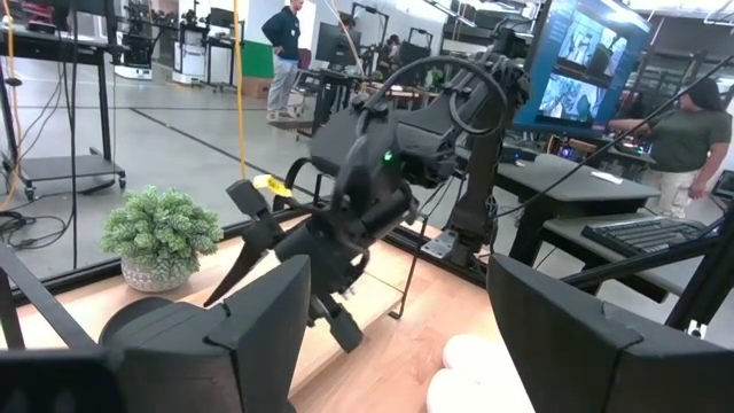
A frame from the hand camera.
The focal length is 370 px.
Q1. depth from camera for pixel <56, 46>
(A) 1.12m (B) 2.01m
A1. B

Q2. From the camera's point of view, is pixel <341, 312> or pixel <354, 24> farther away?
(A) pixel <341, 312> (B) pixel <354, 24>
A2. B

Q3. Is it the case that pixel <586, 75> is closer to the camera than pixel <83, 226>?
(A) No (B) Yes
A3. B

Q4. How much distance separates the camera from pixel <579, 223>?
(A) 1.00m (B) 0.51m
A4. A

Q5. Pixel <616, 98> is how far from the camera?
(A) 8.86m (B) 4.79m (C) 2.59m (D) 1.40m
A5. D

Q6. Pixel <341, 312> from pixel <83, 226>, distance?
(A) 1.65m (B) 1.14m (C) 2.40m (D) 0.79m
A6. C

Q7. Pixel <579, 223> to pixel <586, 75>, how far?
(A) 0.86m (B) 0.54m
A7. B

